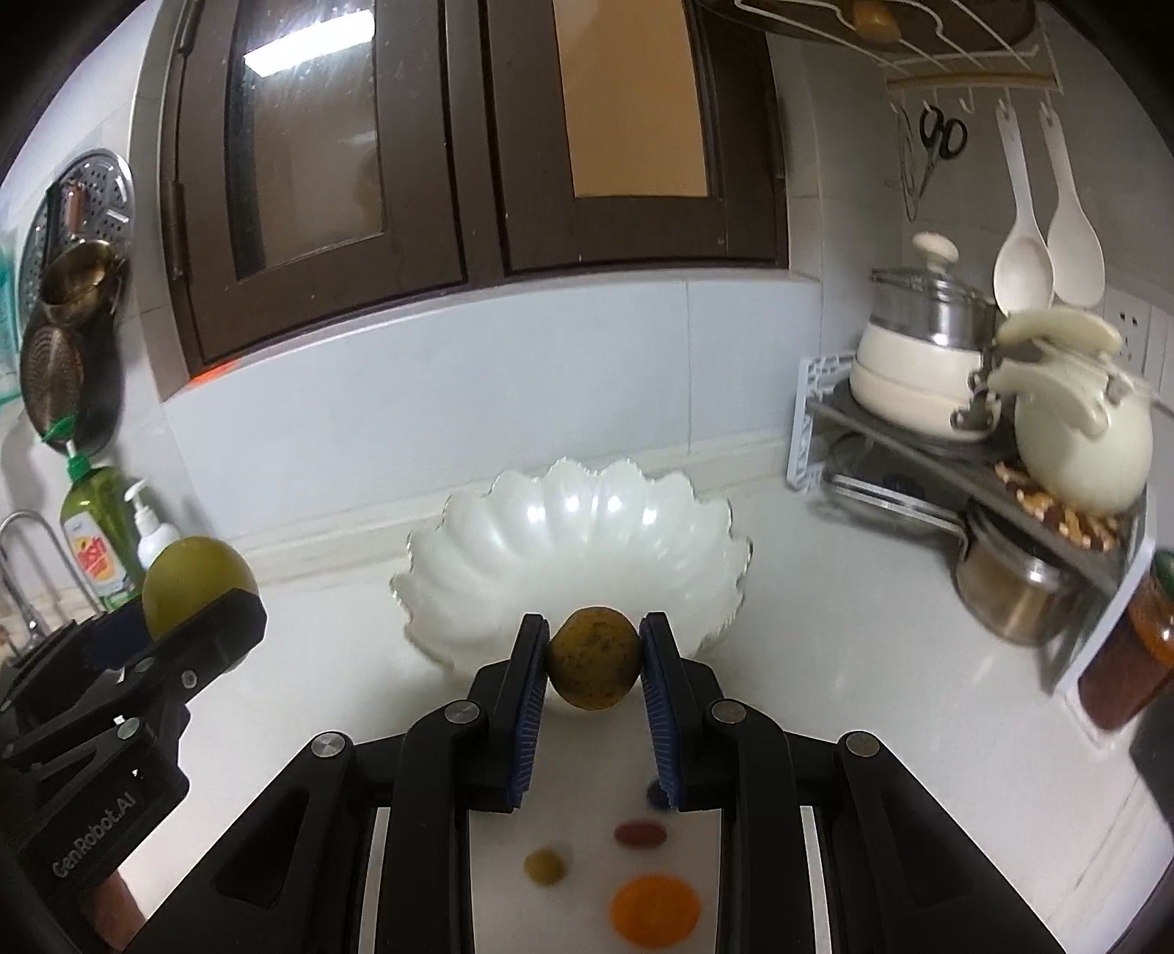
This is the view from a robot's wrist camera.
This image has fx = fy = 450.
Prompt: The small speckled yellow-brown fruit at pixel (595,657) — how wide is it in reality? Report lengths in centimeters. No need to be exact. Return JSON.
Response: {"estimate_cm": 2}

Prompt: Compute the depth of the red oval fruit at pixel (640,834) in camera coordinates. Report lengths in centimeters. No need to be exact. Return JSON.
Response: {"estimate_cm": 21}

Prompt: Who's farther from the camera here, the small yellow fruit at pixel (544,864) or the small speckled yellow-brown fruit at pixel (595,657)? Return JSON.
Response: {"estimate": "small yellow fruit"}

